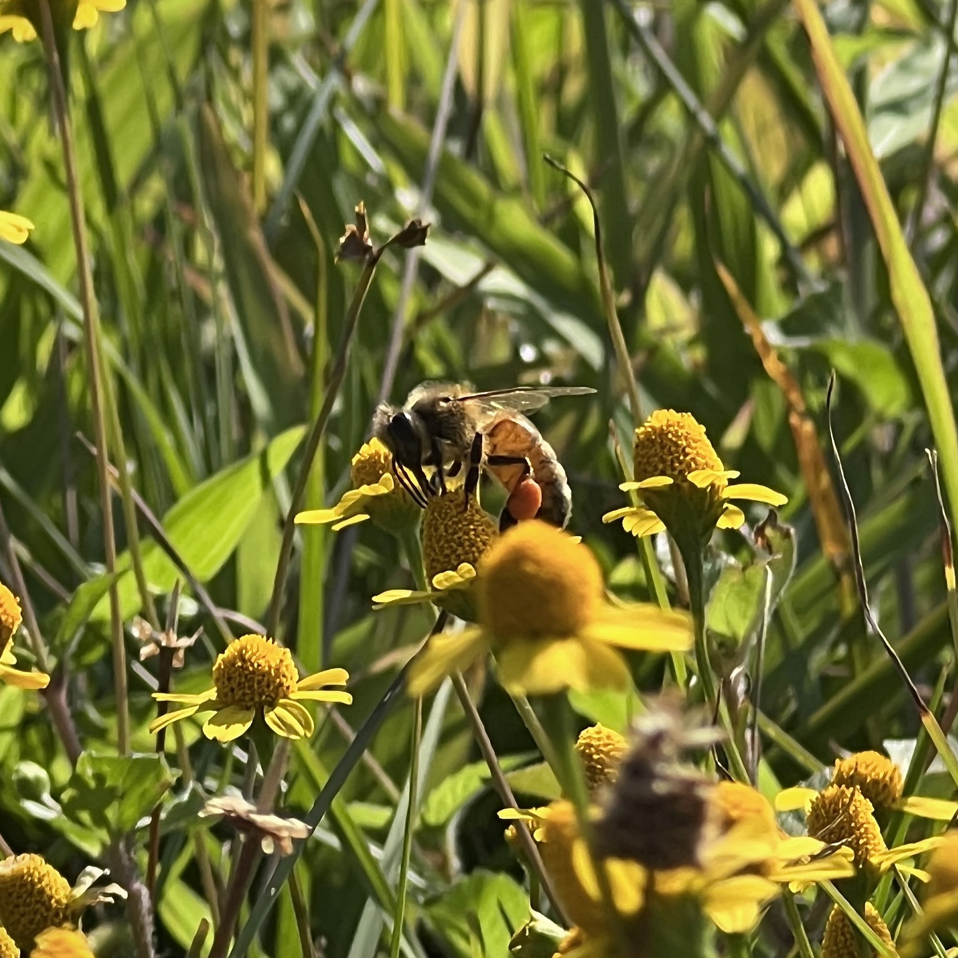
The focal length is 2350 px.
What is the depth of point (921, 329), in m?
0.18
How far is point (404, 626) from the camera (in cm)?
21.4
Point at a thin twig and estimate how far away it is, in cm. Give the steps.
Pixel: (506, 792)
Endpoints: (454, 674), (567, 926)
Size in pixels = √((567 - 454)² + (926 - 674)²) = 276 px
Actual size ≈ 1.7 cm
Depth = focal length × actual size / size in pixels = 2350 × 1.7 / 276 = 14.5 cm
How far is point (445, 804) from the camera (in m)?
0.17
